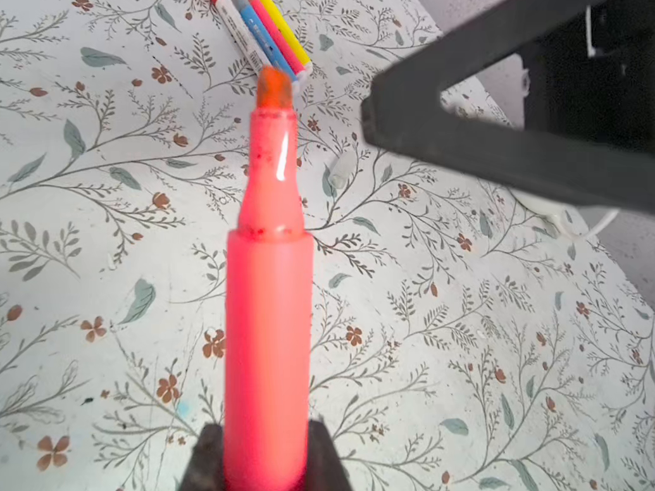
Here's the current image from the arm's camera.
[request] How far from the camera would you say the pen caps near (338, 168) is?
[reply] About 380 millimeters.
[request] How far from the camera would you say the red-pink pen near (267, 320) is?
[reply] About 69 millimeters.
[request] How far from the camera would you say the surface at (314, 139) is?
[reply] About 383 millimeters.
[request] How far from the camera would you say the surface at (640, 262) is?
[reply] About 634 millimeters.
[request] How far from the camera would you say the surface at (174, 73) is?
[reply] About 321 millimeters.
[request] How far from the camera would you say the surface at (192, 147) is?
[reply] About 301 millimeters.
